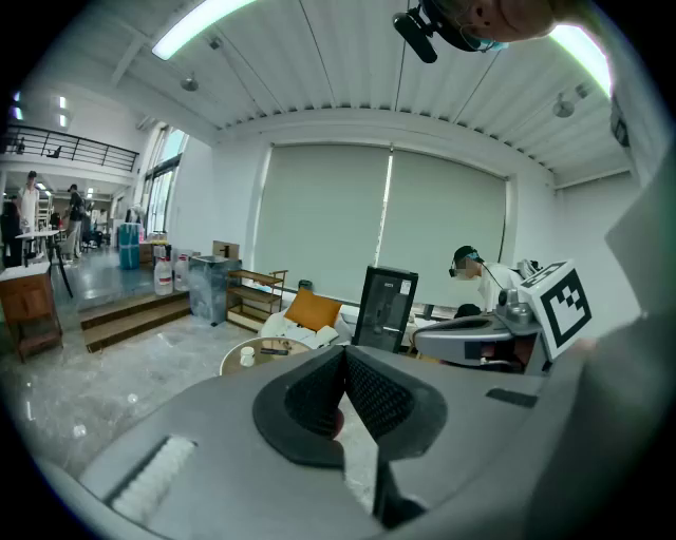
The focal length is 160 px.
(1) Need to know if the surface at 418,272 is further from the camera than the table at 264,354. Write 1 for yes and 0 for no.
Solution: 1
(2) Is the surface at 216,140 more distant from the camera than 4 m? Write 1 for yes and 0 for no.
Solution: 0
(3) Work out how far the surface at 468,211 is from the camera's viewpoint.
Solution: approx. 1.64 m
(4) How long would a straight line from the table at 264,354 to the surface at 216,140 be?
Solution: approx. 3.36 m
